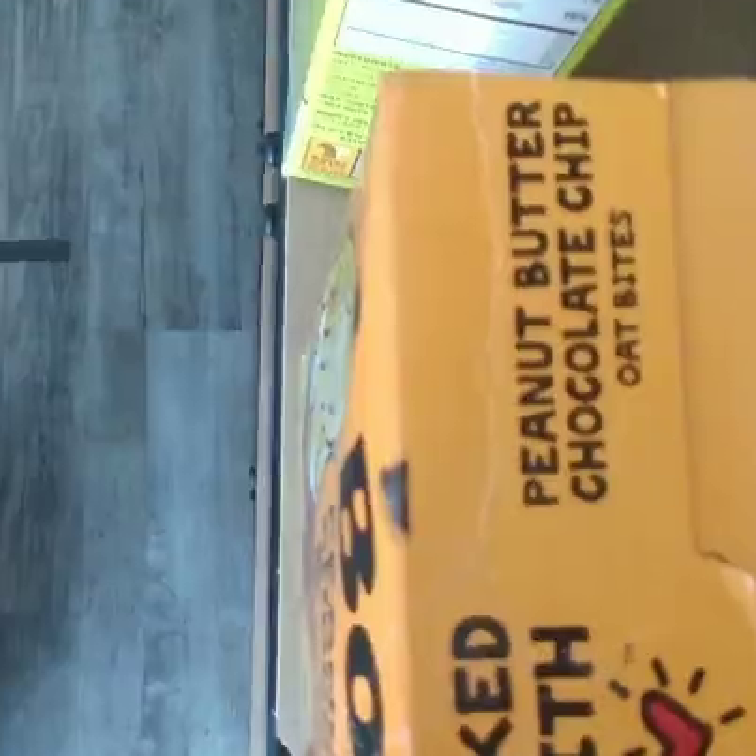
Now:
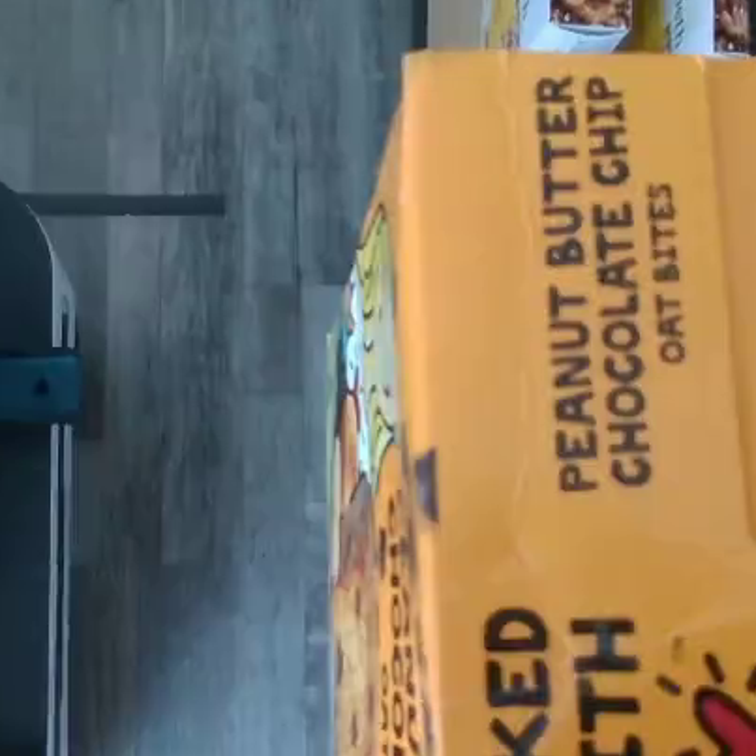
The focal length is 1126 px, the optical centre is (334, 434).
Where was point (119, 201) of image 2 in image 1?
out of view
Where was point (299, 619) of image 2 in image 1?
[137, 670]
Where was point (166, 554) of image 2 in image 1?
[0, 603]
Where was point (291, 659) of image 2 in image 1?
[127, 711]
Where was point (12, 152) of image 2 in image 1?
out of view
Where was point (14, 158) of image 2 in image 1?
out of view
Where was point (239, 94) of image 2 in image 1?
[87, 142]
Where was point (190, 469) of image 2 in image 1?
[28, 516]
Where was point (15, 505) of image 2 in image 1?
out of view
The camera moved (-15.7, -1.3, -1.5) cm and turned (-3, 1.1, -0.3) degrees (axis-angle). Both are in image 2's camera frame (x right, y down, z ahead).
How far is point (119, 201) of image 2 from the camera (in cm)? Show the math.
Match in image 1: out of view, so can't triangulate
Depth by eye ≈ 100.8 cm
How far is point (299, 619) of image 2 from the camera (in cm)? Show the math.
Match in image 1: (137, 670)
Lens distortion: small
With the camera's turn undone = (137, 670) rotated by (3, -1.1, 0.3) degrees = (116, 609)
Shift in x = 116 − 299 = -183 px
Pixels from centre = 116 − 334 = -218 px
Depth = (focal length × move right − pixels from centre × move ahead) / shift = (1126 × (-15.7) − (-218) × (-1.5)) / (-183) = (-17678.2 − 327) / (-183) = -18005.2 / (-183) = 98.4 cm
